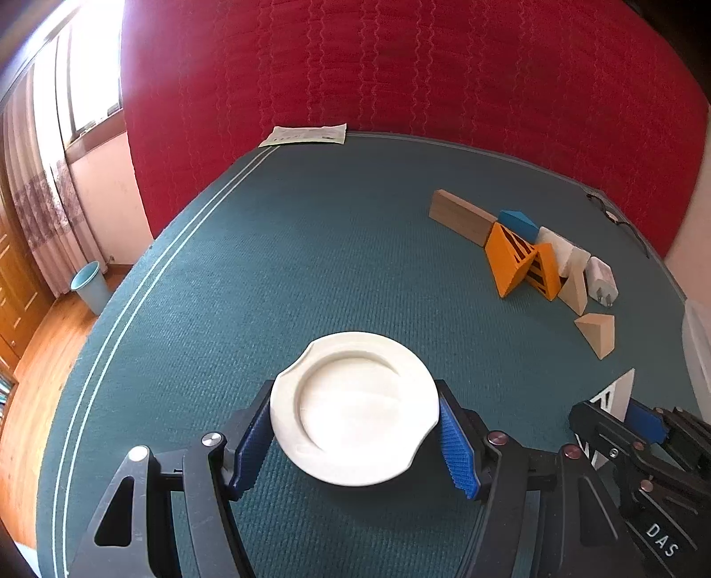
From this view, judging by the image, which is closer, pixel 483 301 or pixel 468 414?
pixel 468 414

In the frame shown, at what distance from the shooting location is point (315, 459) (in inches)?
3.45

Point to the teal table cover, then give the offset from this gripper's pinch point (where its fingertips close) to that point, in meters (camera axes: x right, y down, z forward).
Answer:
(276, 276), offset (-0.056, -0.060, 0.056)

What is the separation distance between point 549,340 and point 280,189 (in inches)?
11.63

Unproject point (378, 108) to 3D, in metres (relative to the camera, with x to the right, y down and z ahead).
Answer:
(0.042, -0.385, 0.414)

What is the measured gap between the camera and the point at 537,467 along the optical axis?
0.063 metres

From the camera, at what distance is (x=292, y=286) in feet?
0.594

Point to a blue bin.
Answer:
[89, 287]

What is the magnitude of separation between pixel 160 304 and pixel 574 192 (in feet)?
2.104

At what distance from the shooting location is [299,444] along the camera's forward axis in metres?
0.092

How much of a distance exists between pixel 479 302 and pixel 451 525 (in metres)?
0.141

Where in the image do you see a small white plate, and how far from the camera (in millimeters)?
[353, 407], 106 millimeters

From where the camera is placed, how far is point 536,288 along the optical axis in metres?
0.188

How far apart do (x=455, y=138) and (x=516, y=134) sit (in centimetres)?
13.7

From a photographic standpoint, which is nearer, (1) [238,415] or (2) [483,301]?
(1) [238,415]

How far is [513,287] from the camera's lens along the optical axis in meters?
0.179

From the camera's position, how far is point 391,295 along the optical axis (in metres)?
0.178

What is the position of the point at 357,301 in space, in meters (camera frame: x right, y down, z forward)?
(0.000, -0.007, 0.174)

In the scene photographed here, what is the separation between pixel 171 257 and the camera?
202 millimetres

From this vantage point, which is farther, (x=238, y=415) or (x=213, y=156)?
(x=213, y=156)
